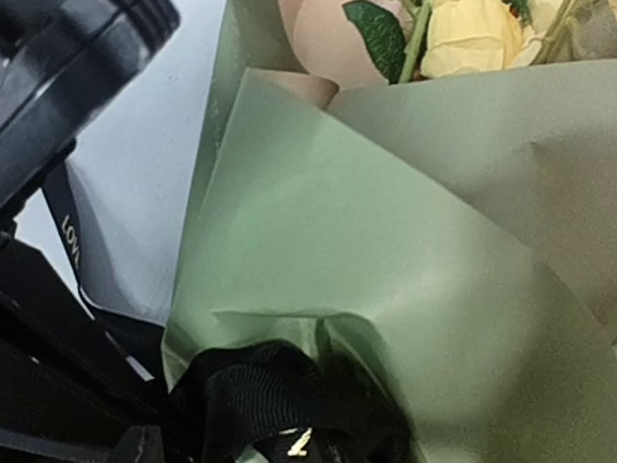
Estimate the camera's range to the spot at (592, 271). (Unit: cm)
11.1 cm
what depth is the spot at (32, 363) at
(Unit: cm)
9.7 cm
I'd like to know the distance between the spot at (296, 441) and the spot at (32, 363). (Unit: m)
0.058 m
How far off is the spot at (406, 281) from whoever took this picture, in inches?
3.4 in
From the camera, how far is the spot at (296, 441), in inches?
3.6 in
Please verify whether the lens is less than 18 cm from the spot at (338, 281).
yes
